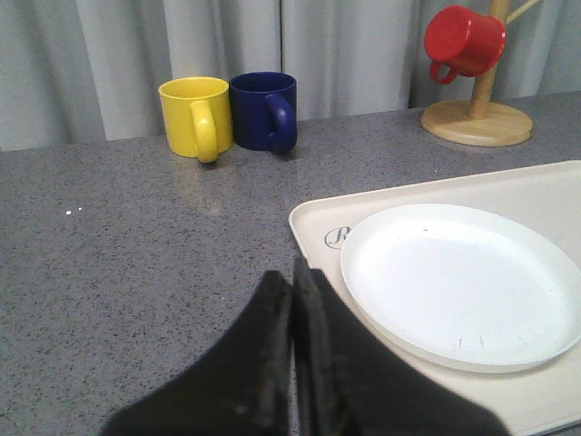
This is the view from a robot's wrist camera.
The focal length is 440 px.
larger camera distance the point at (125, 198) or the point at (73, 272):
the point at (125, 198)
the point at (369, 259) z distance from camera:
0.391 meters
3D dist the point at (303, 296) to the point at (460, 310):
0.277 meters
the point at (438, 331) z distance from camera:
0.325 meters
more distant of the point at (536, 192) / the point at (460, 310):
the point at (536, 192)
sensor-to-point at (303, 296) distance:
0.103 meters
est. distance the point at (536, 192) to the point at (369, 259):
0.224 meters
